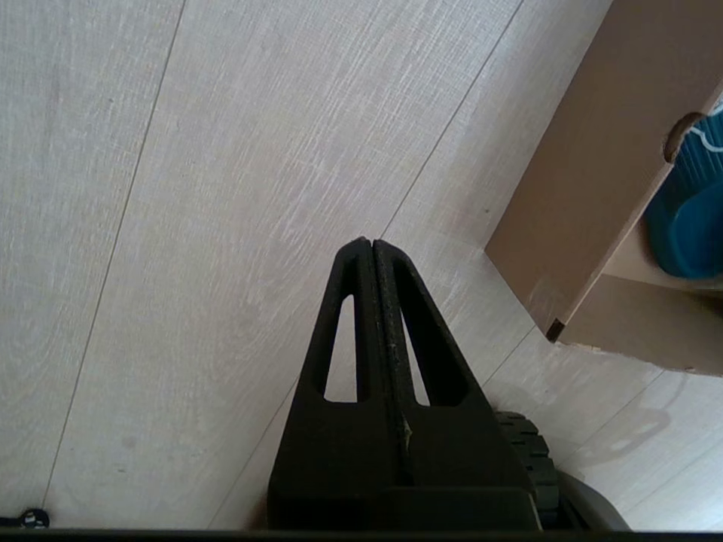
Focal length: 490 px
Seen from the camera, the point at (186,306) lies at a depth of 37.8cm.
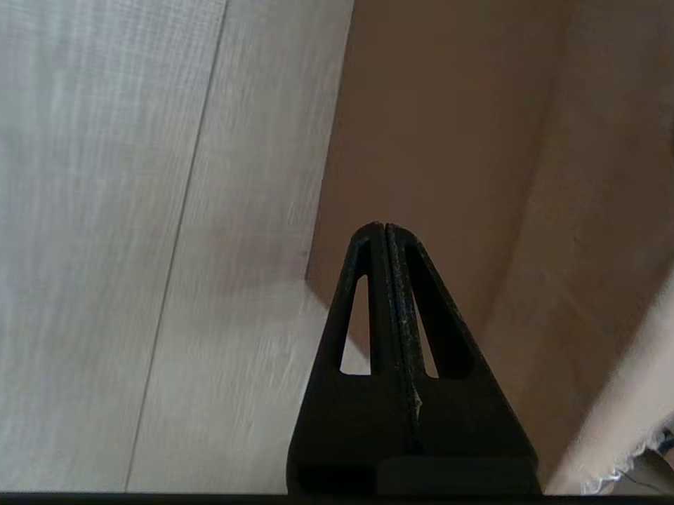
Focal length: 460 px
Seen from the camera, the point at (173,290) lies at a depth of 18.8cm.
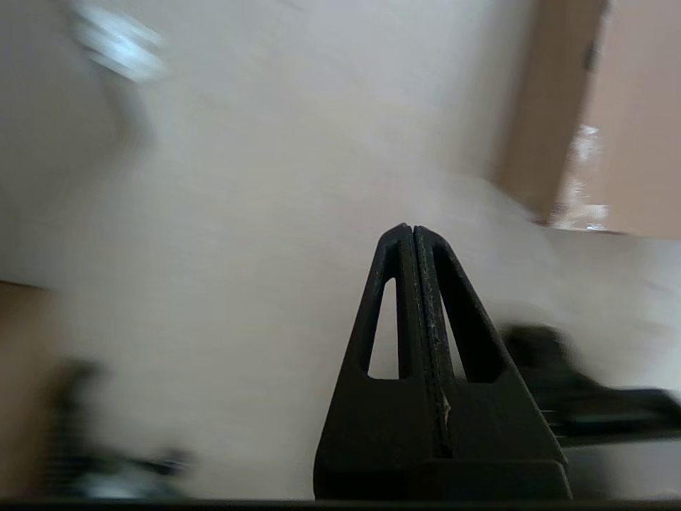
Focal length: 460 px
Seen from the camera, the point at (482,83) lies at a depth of 47.7cm.
